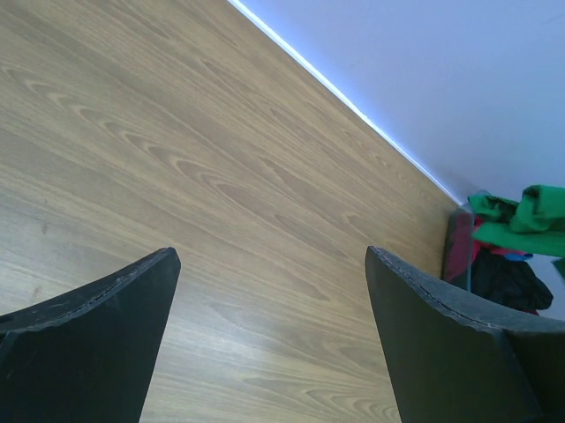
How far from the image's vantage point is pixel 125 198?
367 millimetres

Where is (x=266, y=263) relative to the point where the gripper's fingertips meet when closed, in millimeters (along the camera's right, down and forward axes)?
(-19, 47, 308)

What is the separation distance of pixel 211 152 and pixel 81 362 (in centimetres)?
39.2

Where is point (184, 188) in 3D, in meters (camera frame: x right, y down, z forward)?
(-0.121, -0.034, 0.413)

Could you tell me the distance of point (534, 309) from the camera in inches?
27.06

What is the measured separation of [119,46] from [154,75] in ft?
0.16

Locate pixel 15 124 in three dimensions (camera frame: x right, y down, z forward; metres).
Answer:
(-0.254, -0.087, 0.322)

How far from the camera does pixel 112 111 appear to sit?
38.3 centimetres

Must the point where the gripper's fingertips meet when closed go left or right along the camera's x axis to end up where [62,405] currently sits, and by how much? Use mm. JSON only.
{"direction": "left", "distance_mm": 43}

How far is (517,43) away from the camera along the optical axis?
0.53 metres

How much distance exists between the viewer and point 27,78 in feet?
1.11

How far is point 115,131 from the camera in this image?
1.243 feet

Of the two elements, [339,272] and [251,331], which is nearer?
[251,331]

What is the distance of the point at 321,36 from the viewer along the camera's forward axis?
1.941ft

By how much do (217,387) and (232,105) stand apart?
36.8 cm

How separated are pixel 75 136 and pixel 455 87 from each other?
0.61 m

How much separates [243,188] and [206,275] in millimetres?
131

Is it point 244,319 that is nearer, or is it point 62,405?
point 62,405

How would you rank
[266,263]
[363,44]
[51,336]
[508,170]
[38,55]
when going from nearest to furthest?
1. [51,336]
2. [38,55]
3. [266,263]
4. [363,44]
5. [508,170]

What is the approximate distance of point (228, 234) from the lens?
43.4cm

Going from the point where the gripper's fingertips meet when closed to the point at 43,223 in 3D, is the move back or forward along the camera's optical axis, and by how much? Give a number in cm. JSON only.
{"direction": "forward", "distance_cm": 16.5}

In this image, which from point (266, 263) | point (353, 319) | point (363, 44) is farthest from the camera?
point (363, 44)

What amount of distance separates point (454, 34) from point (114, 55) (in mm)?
501

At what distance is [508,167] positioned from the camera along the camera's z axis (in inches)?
30.26

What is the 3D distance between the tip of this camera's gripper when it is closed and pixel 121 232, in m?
0.26

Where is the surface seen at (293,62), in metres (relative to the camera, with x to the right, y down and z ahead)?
(0.015, -0.275, 0.613)
